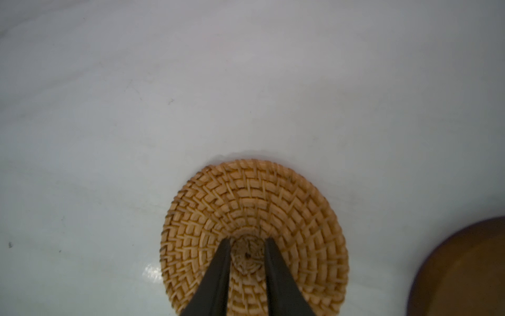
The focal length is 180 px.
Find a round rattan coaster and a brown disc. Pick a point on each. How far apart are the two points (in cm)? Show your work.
Round rattan coaster: at (248, 201), depth ≈ 9.6 cm
Brown disc: at (442, 281), depth ≈ 8.4 cm
Offset in the image plane ≈ 9.8 cm
Depth offset = 9.6 − 8.4 = 1.2 cm
Straight-line distance = √(offset in the image plane² + depth offset²) = √(9.8² + 1.2²) = 9.9 cm
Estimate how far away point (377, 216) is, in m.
0.094
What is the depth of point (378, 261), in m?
0.094
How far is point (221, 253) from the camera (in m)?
0.081
